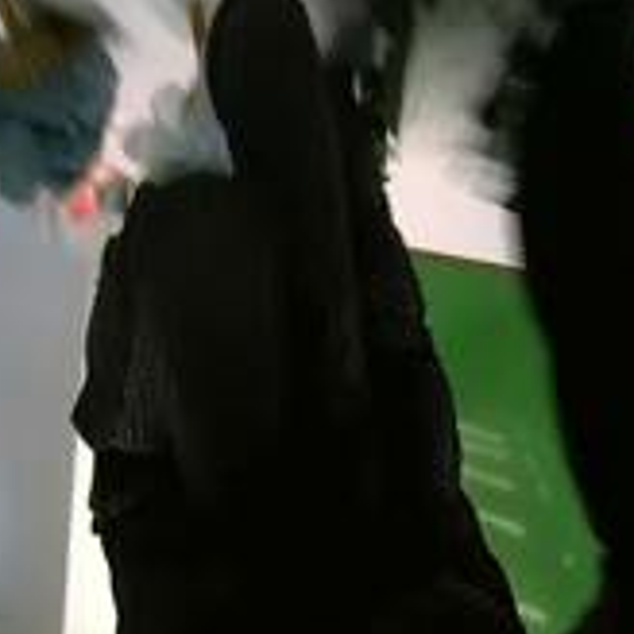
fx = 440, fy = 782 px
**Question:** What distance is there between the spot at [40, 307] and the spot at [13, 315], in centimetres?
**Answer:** 22.9 cm

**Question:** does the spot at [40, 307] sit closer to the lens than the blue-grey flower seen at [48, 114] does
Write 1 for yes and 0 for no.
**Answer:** 0

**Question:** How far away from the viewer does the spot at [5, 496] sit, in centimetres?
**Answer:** 287.2 cm

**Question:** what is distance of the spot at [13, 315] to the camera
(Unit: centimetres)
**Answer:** 284.5 cm

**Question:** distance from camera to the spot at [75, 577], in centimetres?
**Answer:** 281.0 cm

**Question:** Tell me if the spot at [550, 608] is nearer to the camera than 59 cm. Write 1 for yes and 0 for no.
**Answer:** 0

